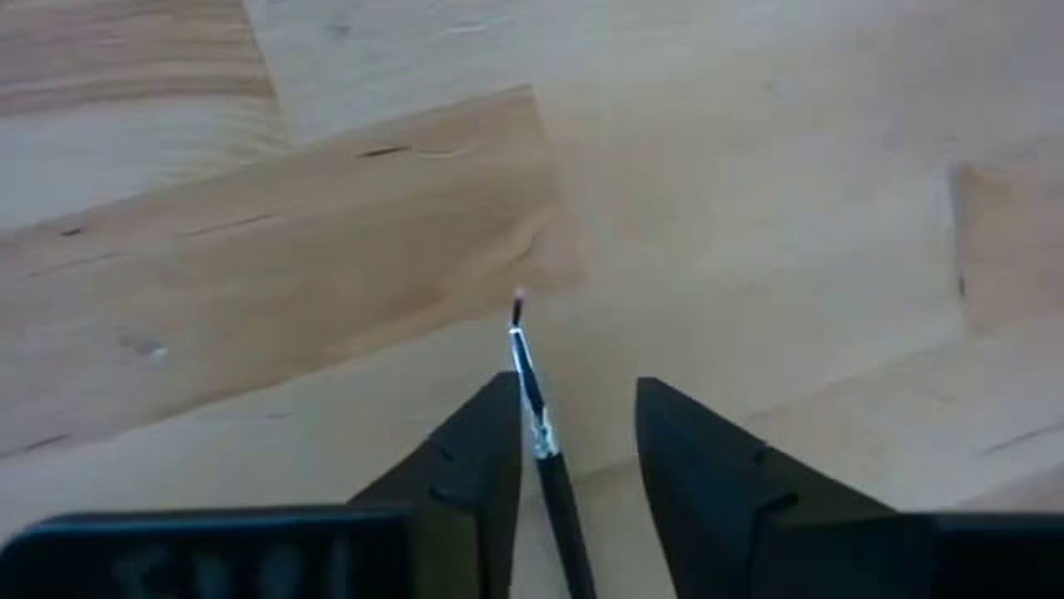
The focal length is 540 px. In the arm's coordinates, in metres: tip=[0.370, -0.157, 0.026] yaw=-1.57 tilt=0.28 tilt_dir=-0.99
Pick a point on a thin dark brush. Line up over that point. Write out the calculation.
Thin dark brush: at (536, 415)
Where the gripper would land: (569, 379)
Gap right in the image ≈ -0.008 m
Gap up in the image ≈ -0.007 m
Image right, in the arm's axes = (cos(yaw), sin(yaw)) = (cos(-1.57), sin(-1.57)) = (0.001, -1.000)
Image up, in the arm's axes = (-sin(yaw), cos(yaw)) = (1.000, 0.001)
Move = gap right · image right + gap up · image up = -0.008 · (0.001, -1.000) + (-0.007) · (1.000, 0.001) = (-0.007, 0.008) m
Goal = tip + move = (0.370, -0.157) + (-0.007, 0.008) = (0.363, -0.149) m
Length of the move = √((-0.007)² + 0.008²) = 0.011 m
Lined up already (within 0.02 m)? 0.011 < 0.02, so yes
